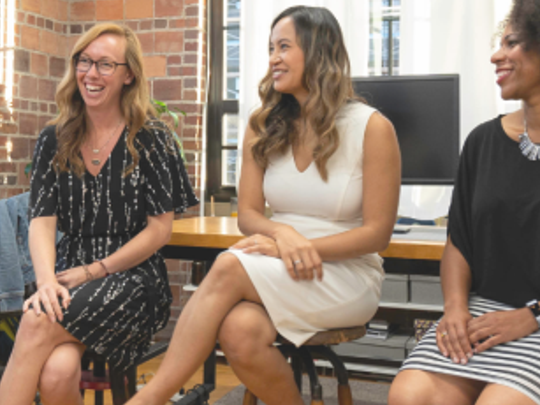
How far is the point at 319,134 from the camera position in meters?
2.53

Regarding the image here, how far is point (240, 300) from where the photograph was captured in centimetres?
234

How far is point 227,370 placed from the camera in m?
4.75

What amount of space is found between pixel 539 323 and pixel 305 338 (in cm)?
54

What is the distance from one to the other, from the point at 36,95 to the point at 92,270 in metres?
2.67

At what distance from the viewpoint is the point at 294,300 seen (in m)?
2.31

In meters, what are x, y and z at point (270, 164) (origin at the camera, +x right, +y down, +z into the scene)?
(-0.01, -0.11, 2.62)

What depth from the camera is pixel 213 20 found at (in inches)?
206

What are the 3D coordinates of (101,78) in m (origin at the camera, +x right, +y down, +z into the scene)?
(-0.51, -0.37, 2.66)

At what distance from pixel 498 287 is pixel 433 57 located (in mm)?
2567

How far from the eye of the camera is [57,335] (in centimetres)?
242

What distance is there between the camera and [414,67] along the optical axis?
4.70 meters

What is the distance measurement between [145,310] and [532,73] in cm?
120

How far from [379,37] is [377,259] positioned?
2.58 meters

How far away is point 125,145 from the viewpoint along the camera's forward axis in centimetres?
269

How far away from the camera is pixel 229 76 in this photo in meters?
5.23

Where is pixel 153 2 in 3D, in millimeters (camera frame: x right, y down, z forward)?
(-680, -1159, 5167)

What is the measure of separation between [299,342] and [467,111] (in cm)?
261
